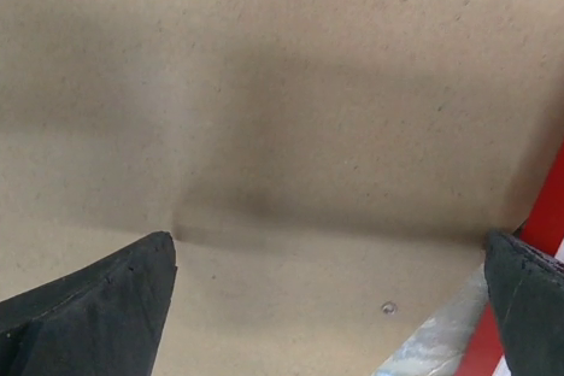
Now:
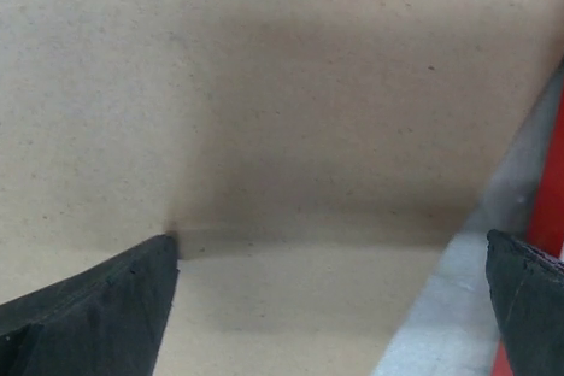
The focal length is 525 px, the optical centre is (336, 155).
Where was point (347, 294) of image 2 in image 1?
[504, 148]
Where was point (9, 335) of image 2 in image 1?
on the gripper
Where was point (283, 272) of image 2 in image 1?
[444, 107]
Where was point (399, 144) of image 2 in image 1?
out of view
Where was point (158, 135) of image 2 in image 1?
out of view
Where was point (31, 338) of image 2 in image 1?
on the gripper
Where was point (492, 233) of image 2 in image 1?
on the gripper
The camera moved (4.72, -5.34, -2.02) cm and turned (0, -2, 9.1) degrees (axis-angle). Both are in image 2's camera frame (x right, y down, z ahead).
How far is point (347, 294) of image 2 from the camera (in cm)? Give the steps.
In image 1: (504, 148)
Lens distortion: small
With the camera's turn undone = (504, 148) rotated by (0, 2, -9.1) degrees = (521, 120)
Shift in x = 521 - 347 = 174 px
Pixels from centre = 521 - 336 = 185 px
Depth = (focal length * move right - pixels from centre * move ahead) / shift = (525 * 4.72 - 185 * (-2.02)) / 174 = (2478 - (-373.7)) / 174 = 2851.7 / 174 = 16.4 cm
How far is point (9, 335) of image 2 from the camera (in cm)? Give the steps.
In image 1: it moves with the camera, so can't triangulate
Depth by eye: about 7.3 cm
